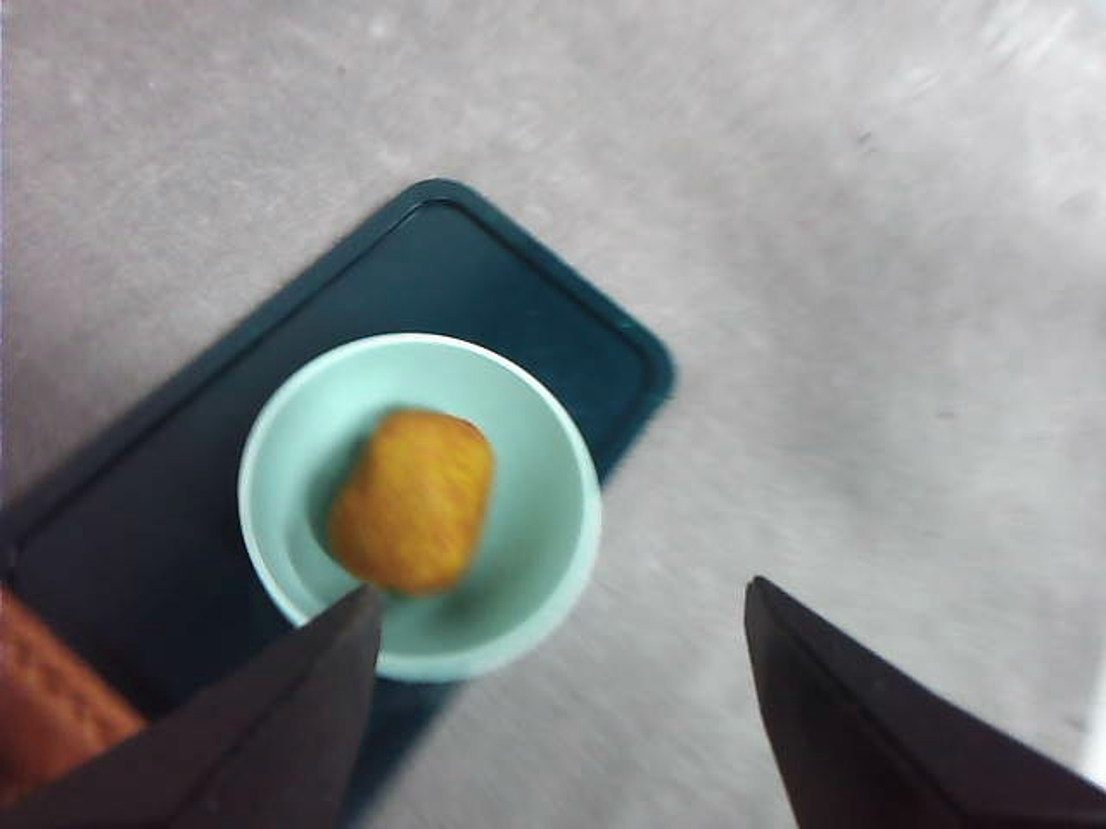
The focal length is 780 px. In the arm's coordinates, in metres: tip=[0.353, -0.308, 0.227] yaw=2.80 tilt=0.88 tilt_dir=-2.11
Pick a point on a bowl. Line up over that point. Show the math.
Bowl: at (534, 432)
Where the gripper would land: (450, 745)
Offset right in the image ≈ 0.021 m
Offset up in the image ≈ 0.109 m
Image right, in the arm's axes = (cos(yaw), sin(yaw)) = (cos(2.80), sin(2.80)) = (-0.942, 0.335)
Image up, in the arm's axes = (-sin(yaw), cos(yaw)) = (-0.335, -0.942)
Move = offset right × image right + offset up × image up = 0.021 × (-0.942, 0.335) + 0.109 × (-0.335, -0.942) = (-0.056, -0.096) m
New position = tip + move = (0.353, -0.308) + (-0.056, -0.096) = (0.297, -0.404) m
Length of the move = √((-0.056)² + (-0.096)²) = 0.111 m
Lined up to begin with (within 0.02 m)? 0.111 ≥ 0.02, so no
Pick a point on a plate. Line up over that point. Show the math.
Plate: at (491, 261)
Where the gripper would land: (450, 745)
Offset right in the image ≈ 0.004 m
Offset up in the image ≈ 0.220 m
Image right, in the arm's axes = (cos(yaw), sin(yaw)) = (cos(2.80), sin(2.80)) = (-0.942, 0.335)
Image up, in the arm's axes = (-sin(yaw), cos(yaw)) = (-0.335, -0.942)
Move = offset right × image right + offset up × image up = 0.004 × (-0.942, 0.335) + 0.220 × (-0.335, -0.942) = (-0.077, -0.206) m
New position = tip + move = (0.353, -0.308) + (-0.077, -0.206) = (0.276, -0.514) m
Length of the move = √((-0.077)² + (-0.206)²) = 0.220 m
Lined up to begin with (within 0.02 m)? 0.220 ≥ 0.02, so no
